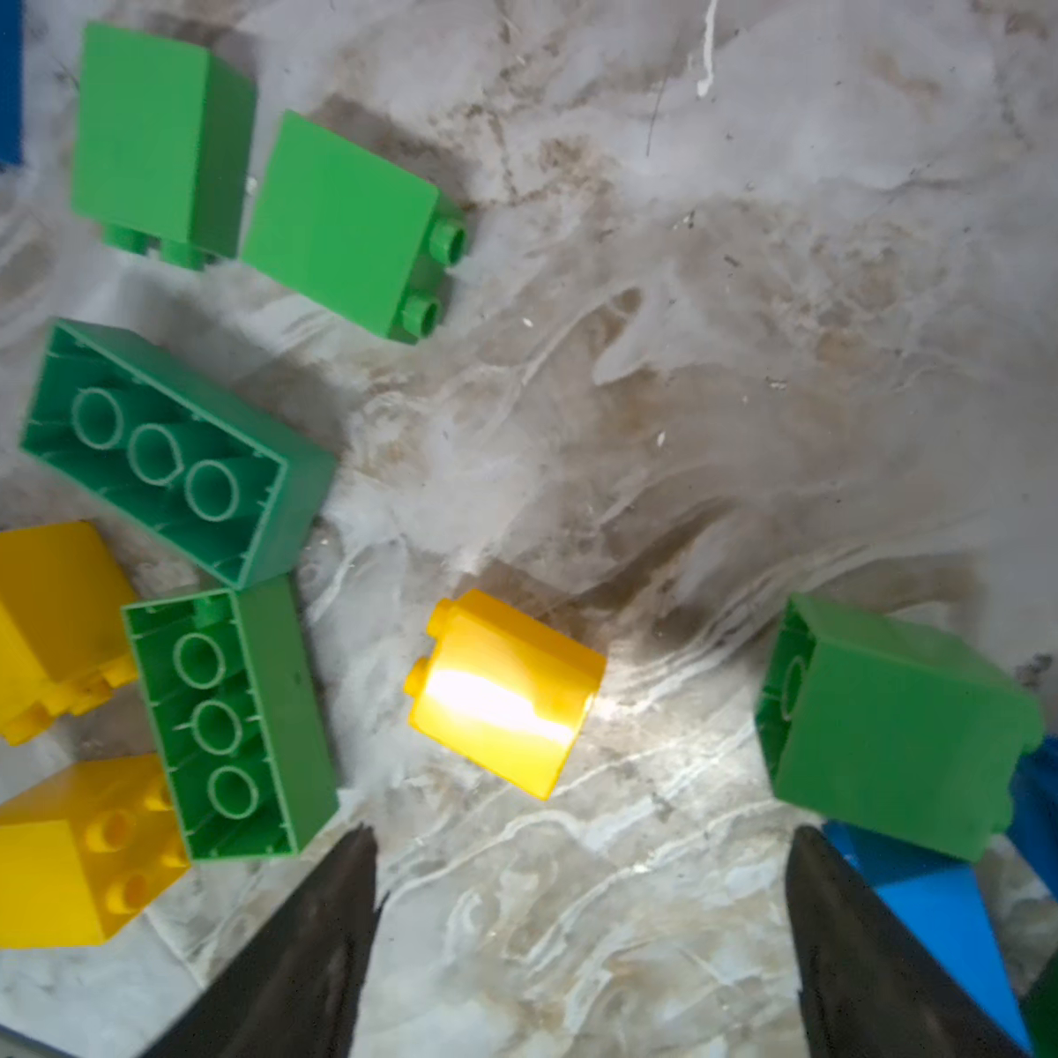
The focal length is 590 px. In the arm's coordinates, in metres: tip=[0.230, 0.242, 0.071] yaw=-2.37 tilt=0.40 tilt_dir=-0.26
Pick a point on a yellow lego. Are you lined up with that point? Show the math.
Yellow lego: pixel (503, 689)
Where the gripper would land: (623, 707)
Offset right in the picture: about -0.026 m
Offset up in the picture: about 0.010 m
Picture right, in the arm's axes = (cos(yaw), sin(yaw)) = (cos(-2.37), sin(-2.37)) = (-0.717, -0.697)
Picture up, in the arm's axes = (-sin(yaw), cos(yaw)) = (0.697, -0.717)
Move = offset right * picture right + offset up * picture up = -0.026 * (-0.717, -0.697) + 0.010 * (0.697, -0.717) = (0.026, 0.011) m
Target = tip + move = (0.230, 0.242) + (0.026, 0.011) = (0.256, 0.253) m
Distance to move = sqrt(0.026^2 + 0.011^2) = 0.028 m
Lined up (within 0.02 m)? 0.028 >= 0.02, so no
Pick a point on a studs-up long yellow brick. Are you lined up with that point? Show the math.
Studs-up long yellow brick: pixel (75, 853)
Where the gripper would land: (623, 707)
Offset right in the picture: about -0.132 m
Offset up in the picture: about -0.033 m
Picture right, in the arm's axes = (cos(yaw), sin(yaw)) = (cos(-2.37), sin(-2.37)) = (-0.717, -0.697)
Picture up, in the arm's axes = (-sin(yaw), cos(yaw)) = (0.697, -0.717)
Move = offset right * picture right + offset up * picture up = -0.132 * (-0.717, -0.697) + (-0.033) * (0.697, -0.717) = (0.072, 0.116) m
Target = tip + move = (0.230, 0.242) + (0.072, 0.116) = (0.302, 0.358) m
Distance to move = sqrt(0.072^2 + 0.116^2) = 0.137 m
Lined up (within 0.02 m)? 0.137 >= 0.02, so no
